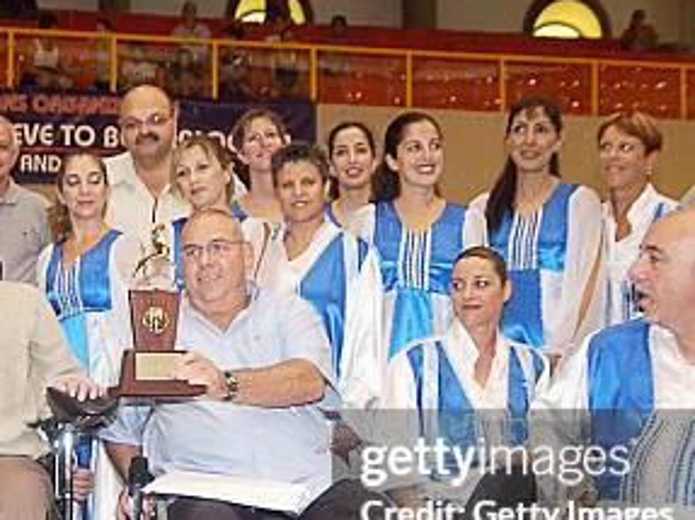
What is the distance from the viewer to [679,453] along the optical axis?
8.50ft

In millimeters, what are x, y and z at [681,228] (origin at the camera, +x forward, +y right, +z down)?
(2639, 620, -57)

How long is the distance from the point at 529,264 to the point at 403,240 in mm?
376

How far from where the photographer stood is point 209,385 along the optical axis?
286 centimetres

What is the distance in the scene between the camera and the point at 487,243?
4031 mm

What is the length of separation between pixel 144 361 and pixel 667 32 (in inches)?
502

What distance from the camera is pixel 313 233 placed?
3.65 metres

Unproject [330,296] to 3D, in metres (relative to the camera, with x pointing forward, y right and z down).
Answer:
(3.56, -0.04, 0.09)

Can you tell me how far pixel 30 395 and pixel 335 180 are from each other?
155 cm

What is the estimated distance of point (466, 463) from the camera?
10.2 ft

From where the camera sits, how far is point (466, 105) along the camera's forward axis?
10.6m

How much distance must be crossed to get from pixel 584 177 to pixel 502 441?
7.48 m

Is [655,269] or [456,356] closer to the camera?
[655,269]

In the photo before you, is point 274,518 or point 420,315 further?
point 420,315

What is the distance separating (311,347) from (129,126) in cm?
139

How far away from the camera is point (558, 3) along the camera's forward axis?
1453 centimetres

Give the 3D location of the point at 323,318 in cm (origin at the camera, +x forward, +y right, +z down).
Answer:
(355, -6, 15)

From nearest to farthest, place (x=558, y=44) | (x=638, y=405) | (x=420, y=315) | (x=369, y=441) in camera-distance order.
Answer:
(x=638, y=405) → (x=369, y=441) → (x=420, y=315) → (x=558, y=44)

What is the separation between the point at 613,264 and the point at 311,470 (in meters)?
1.51

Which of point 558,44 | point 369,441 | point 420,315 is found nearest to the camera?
point 369,441

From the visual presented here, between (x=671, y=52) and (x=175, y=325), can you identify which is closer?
(x=175, y=325)

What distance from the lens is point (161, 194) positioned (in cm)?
425

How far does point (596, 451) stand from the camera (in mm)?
2663
